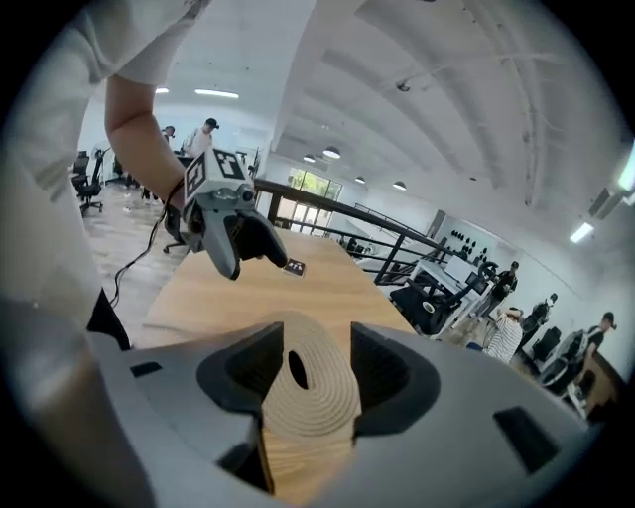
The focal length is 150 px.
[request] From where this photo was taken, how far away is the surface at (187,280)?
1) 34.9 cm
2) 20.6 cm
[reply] 1
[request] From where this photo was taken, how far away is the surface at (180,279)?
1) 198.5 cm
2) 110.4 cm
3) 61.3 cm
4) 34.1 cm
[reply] 4
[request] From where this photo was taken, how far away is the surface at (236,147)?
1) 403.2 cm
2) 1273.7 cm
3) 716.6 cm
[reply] 1
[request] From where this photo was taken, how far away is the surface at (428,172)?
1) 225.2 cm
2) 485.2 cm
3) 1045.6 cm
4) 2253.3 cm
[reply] 2
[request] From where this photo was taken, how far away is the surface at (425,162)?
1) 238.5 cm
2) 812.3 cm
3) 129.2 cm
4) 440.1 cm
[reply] 4
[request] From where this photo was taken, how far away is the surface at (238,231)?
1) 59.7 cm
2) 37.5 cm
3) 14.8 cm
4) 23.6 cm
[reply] 4
